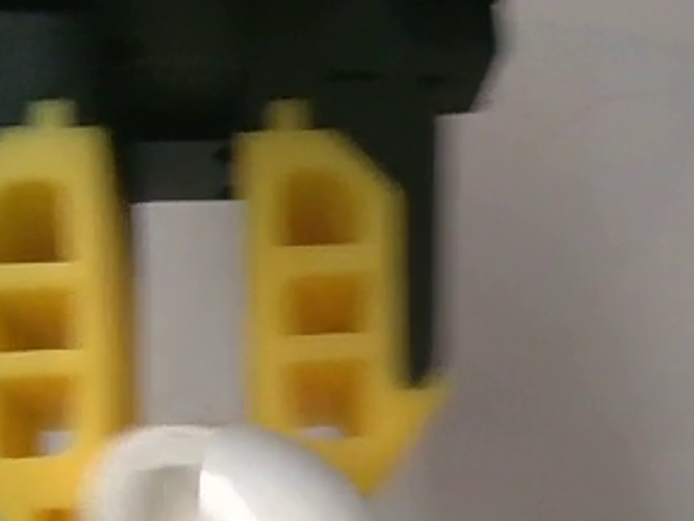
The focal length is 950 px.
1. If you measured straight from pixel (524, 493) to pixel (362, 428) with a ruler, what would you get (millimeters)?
233
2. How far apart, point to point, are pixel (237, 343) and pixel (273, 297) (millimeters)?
252
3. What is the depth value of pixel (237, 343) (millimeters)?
367
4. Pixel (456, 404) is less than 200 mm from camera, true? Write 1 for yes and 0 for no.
0
